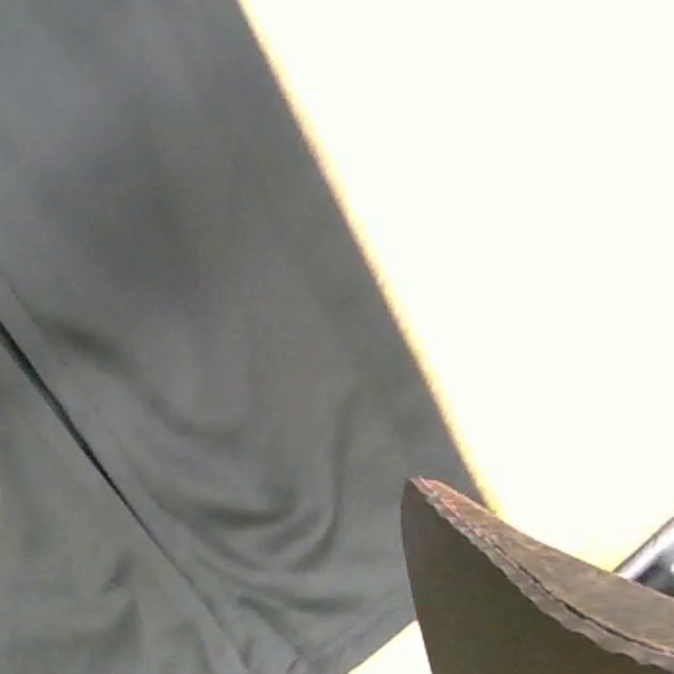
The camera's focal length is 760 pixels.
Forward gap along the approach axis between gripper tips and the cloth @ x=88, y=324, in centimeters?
Roughly 9.9 cm ahead of the tips.
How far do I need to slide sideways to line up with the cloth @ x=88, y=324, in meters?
Something like 0.041 m to the left.
